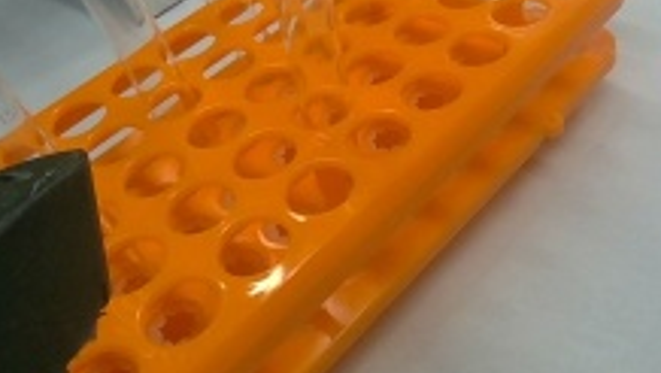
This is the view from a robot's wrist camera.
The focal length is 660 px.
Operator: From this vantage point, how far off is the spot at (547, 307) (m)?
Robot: Maybe 0.185 m.
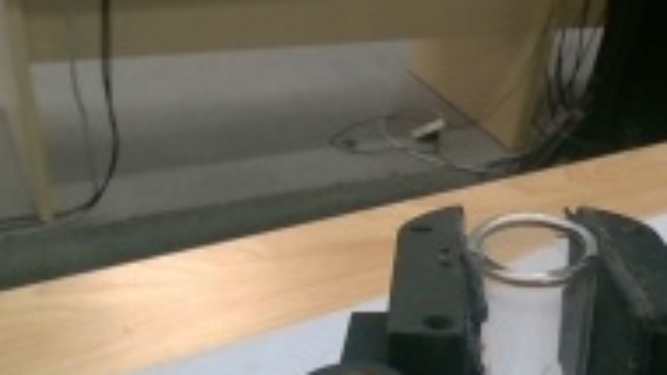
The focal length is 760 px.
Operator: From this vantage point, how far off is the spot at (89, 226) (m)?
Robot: Maybe 1.613 m.
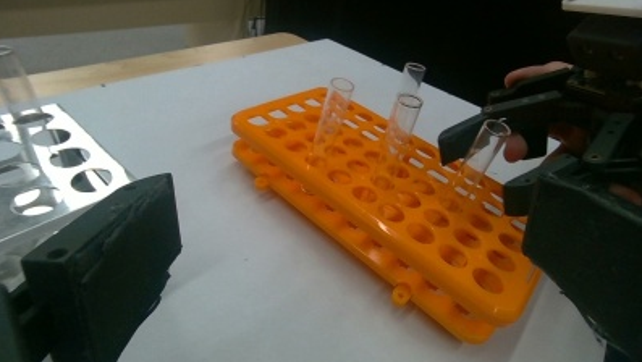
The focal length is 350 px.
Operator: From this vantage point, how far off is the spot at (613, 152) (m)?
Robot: Maybe 0.187 m.
